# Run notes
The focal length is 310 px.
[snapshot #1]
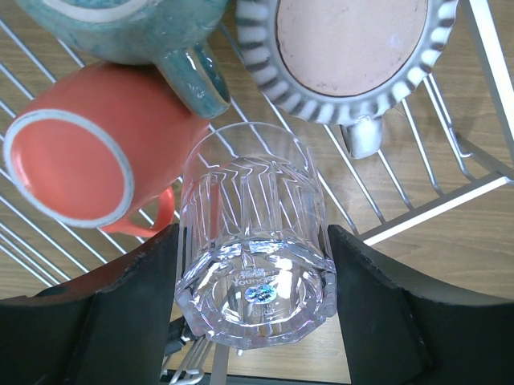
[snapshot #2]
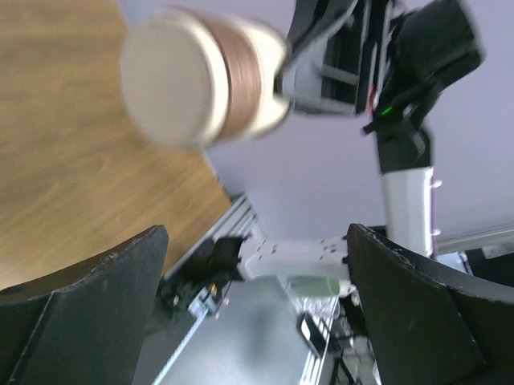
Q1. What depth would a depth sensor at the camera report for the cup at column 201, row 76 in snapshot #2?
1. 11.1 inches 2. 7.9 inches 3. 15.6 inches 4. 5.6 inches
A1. 4. 5.6 inches

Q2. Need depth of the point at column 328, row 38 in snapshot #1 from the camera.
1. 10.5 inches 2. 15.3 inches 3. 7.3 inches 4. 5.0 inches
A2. 4. 5.0 inches

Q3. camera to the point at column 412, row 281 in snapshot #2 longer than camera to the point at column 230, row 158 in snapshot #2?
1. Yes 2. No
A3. 2. No

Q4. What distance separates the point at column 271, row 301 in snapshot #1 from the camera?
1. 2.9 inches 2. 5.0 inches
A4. 2. 5.0 inches

